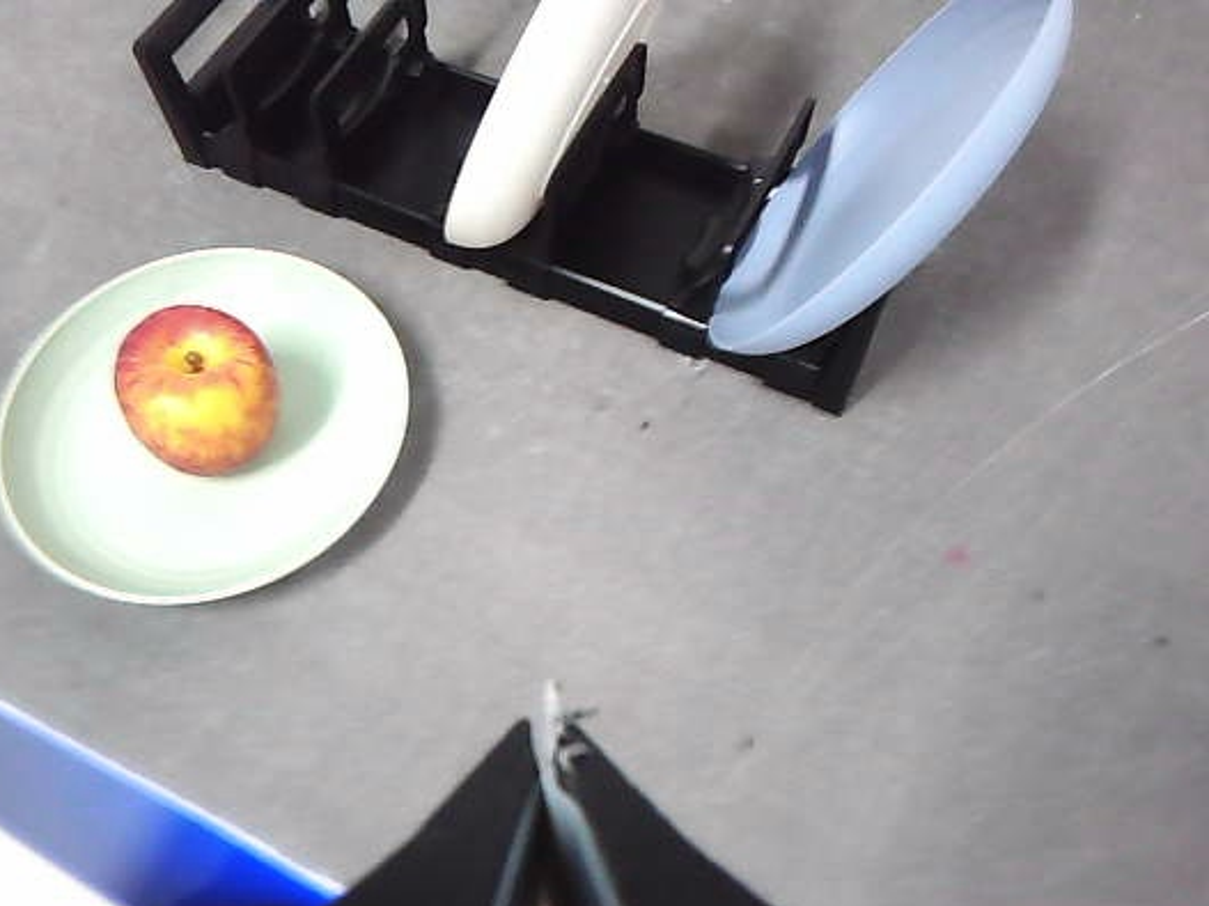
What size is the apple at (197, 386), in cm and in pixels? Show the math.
Physical size ≈ 7.5 cm
Opposite edges: (197, 306), (197, 473)
Size in the image = 473 − 306 = 167 px
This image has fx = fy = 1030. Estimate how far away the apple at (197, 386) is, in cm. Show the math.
Distance from the camera = focal length × physical size ÷ size in the image = 1030 × 7.5 ÷ 167 = 46.3 cm
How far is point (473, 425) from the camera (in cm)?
51.8
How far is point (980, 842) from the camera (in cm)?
42.2
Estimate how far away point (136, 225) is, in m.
0.58
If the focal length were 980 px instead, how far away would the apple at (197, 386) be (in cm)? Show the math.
Distance from the camera = focal length × physical size ÷ size in the image = 980 × 7.5 ÷ 167 = 44.0 cm
